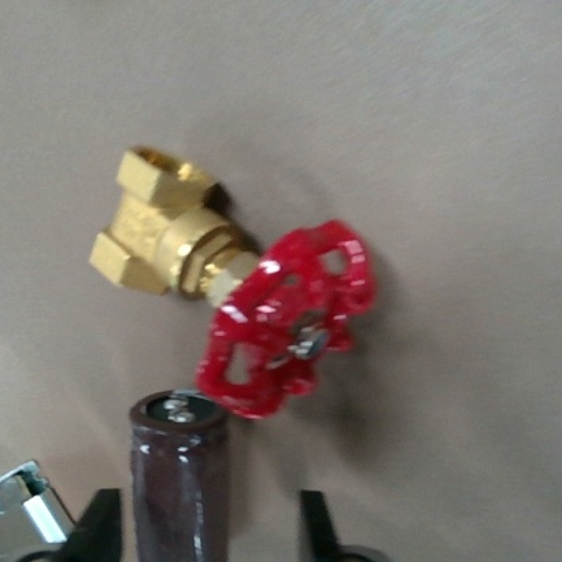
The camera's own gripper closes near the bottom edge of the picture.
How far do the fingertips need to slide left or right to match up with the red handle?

right: 20 mm

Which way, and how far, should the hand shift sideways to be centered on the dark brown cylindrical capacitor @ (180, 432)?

left: 7 mm

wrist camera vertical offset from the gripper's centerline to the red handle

up: 71 mm

